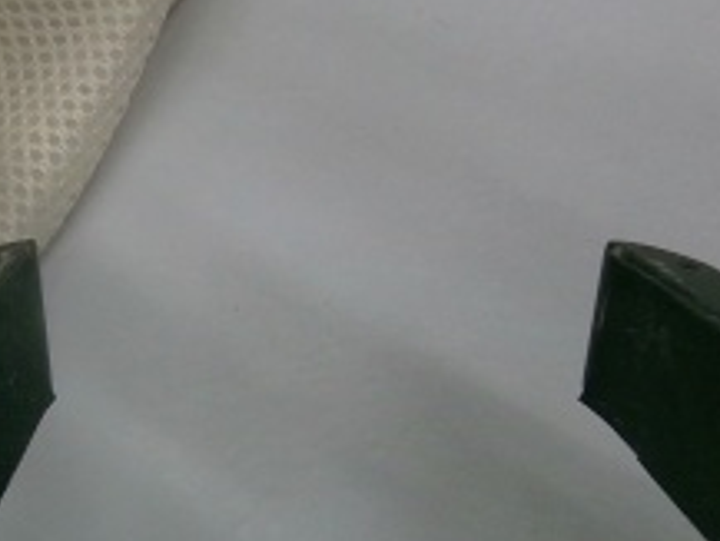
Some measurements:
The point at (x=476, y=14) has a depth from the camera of 18 cm.
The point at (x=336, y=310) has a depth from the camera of 15 cm.
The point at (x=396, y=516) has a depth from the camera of 13 cm.
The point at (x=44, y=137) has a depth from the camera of 17 cm.
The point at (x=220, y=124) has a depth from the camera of 17 cm.
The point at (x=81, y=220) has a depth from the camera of 16 cm.
